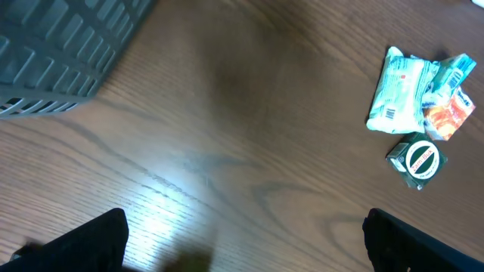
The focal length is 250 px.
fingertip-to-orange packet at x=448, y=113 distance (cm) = 39.7
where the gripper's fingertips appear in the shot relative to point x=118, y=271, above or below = above
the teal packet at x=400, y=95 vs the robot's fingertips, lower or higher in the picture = higher
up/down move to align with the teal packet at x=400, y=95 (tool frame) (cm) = down by 2.7
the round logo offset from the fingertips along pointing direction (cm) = 23.2
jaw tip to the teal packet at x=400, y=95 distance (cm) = 34.3
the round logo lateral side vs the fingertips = right
